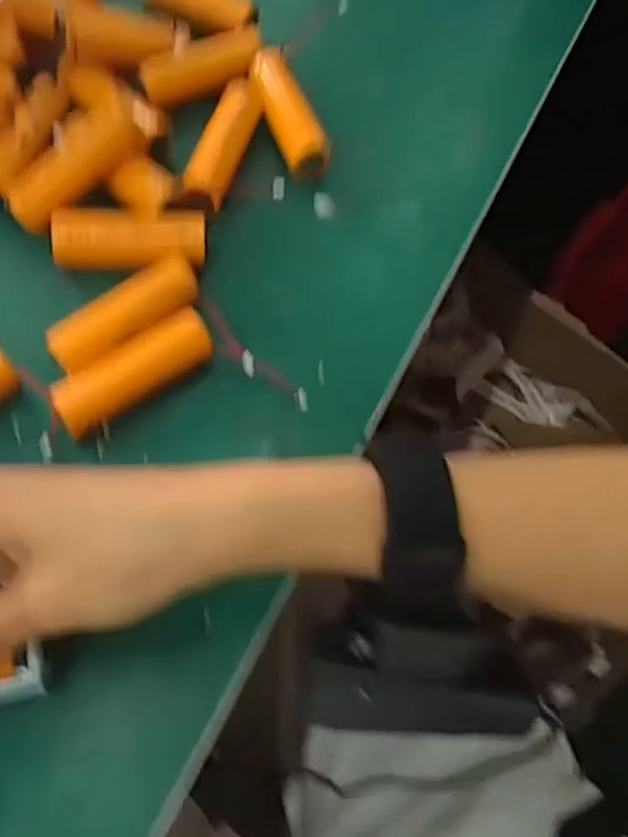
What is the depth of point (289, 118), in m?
0.376
